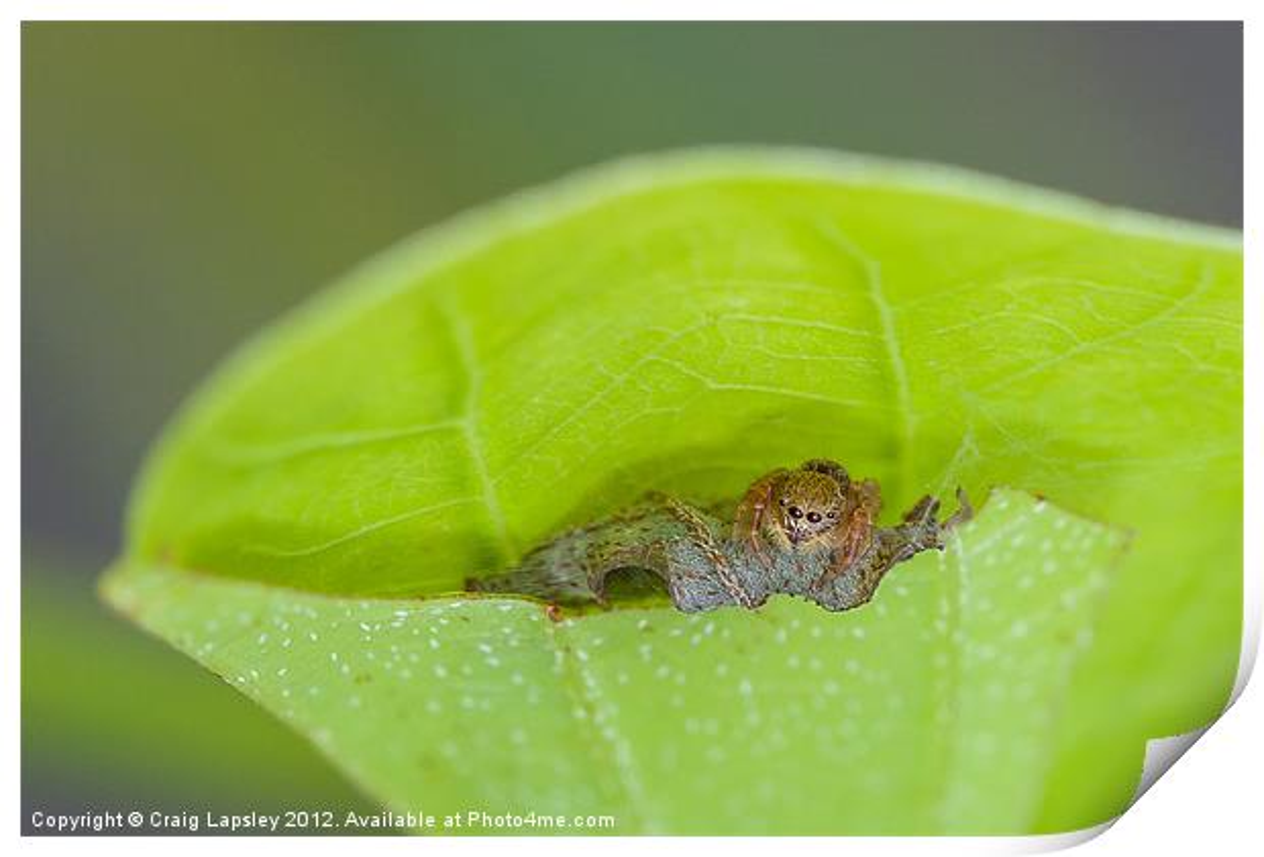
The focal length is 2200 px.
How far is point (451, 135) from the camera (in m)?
0.07
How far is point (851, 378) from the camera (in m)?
0.06
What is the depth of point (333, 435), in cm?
5.3
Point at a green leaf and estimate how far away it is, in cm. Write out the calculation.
Location: (712, 405)
Edges: (149, 470), (1234, 429)
Span in pixels = √((1234 - 149)² + (470 - 429)²) = 1086 px
True span ≈ 2.7 cm
Depth = focal length × true span / span in pixels = 2200 × 2.7 / 1086 = 5.5 cm
